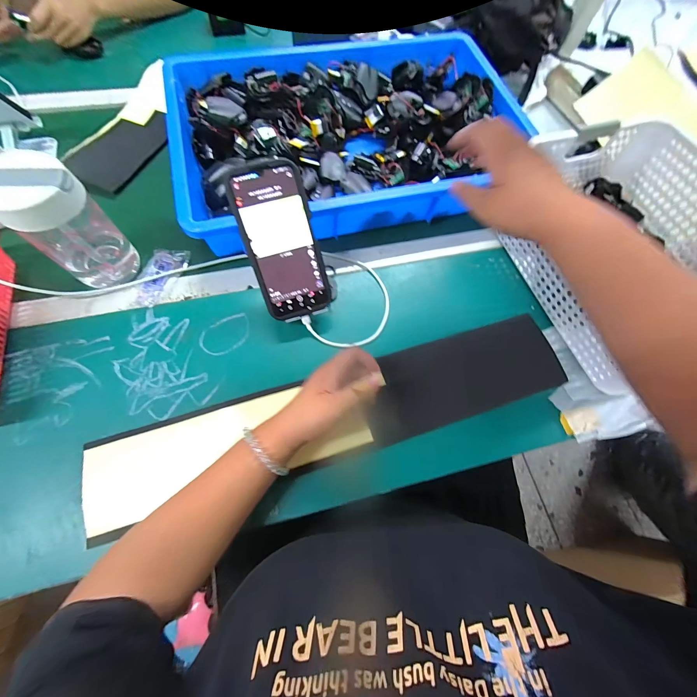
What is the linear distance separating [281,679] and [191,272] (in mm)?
443

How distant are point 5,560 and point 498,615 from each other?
462 mm

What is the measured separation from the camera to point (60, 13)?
1.819ft

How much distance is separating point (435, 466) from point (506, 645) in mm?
185

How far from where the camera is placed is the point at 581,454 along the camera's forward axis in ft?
3.638

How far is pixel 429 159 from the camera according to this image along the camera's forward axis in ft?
1.643

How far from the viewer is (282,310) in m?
0.380

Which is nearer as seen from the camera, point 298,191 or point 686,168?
point 298,191

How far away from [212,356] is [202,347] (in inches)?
0.80

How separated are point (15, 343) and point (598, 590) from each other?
2.121ft

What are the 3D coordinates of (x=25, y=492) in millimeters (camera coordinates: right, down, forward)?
(-349, 156, 322)

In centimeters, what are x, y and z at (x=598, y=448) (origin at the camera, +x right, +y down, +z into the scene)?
(92.3, 36.9, 110.0)

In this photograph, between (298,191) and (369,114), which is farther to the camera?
(369,114)

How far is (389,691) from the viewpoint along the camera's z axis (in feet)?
0.529

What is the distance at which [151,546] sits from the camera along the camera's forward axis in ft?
0.813

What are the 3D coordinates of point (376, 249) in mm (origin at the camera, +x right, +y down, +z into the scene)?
(45, -158, 473)

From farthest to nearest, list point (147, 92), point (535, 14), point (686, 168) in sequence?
point (535, 14)
point (147, 92)
point (686, 168)

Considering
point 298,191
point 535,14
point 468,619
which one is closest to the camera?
point 468,619

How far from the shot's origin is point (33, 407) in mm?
348

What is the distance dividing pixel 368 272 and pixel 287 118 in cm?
31.0

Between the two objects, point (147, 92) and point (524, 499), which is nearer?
point (147, 92)

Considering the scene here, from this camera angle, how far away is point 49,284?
438mm

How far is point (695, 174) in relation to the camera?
0.418 metres
